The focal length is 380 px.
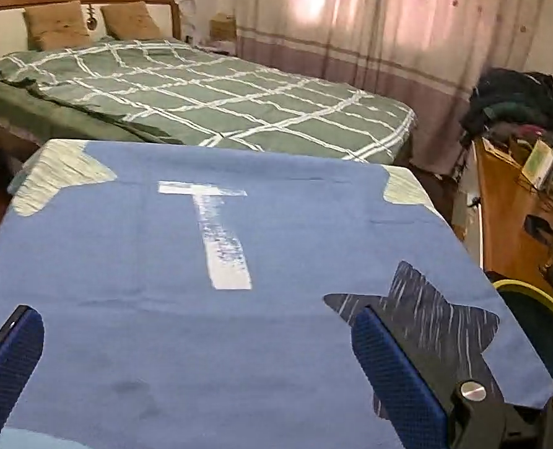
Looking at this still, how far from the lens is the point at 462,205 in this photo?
75.20 inches

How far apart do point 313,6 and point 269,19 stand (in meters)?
0.471

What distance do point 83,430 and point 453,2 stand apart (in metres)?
3.425

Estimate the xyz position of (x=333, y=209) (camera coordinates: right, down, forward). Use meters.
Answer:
(0.081, -0.020, 0.536)

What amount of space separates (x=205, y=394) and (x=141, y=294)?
12.0 cm

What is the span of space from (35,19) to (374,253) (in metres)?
2.405

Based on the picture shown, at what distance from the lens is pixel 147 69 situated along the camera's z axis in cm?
203.9

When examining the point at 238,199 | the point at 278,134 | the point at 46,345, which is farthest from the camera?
the point at 278,134

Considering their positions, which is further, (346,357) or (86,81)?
(86,81)

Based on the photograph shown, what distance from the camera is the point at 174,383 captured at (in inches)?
10.29

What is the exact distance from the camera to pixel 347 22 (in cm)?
299.5

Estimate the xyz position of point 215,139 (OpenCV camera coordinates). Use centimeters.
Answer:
(-19.0, -27.0, 117.4)

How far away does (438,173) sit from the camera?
9.929 feet

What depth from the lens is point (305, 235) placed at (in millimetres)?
473

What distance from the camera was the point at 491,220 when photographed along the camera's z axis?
1108 millimetres

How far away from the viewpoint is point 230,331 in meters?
0.319

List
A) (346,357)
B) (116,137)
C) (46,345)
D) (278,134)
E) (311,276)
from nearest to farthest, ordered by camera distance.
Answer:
(46,345)
(346,357)
(311,276)
(116,137)
(278,134)

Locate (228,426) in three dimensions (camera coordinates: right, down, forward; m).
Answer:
(-0.028, 0.143, 0.242)

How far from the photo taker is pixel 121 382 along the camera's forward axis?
249 millimetres

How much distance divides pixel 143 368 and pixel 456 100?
10.415 ft

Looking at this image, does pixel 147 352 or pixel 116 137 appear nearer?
pixel 147 352

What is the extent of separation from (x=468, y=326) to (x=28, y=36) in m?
2.586

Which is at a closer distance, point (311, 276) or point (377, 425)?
point (377, 425)
